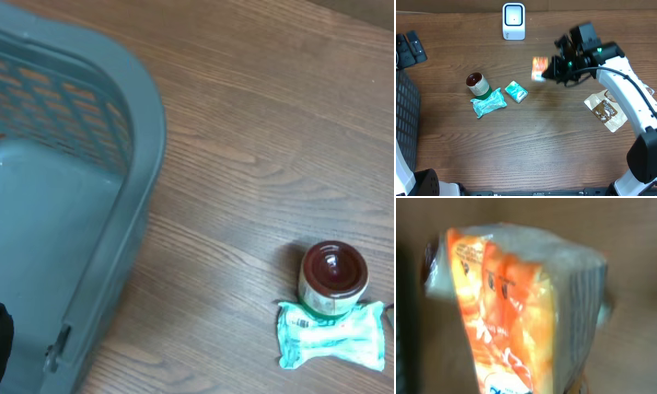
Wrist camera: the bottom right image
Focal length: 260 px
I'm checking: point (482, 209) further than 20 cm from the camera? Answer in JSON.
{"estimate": true}
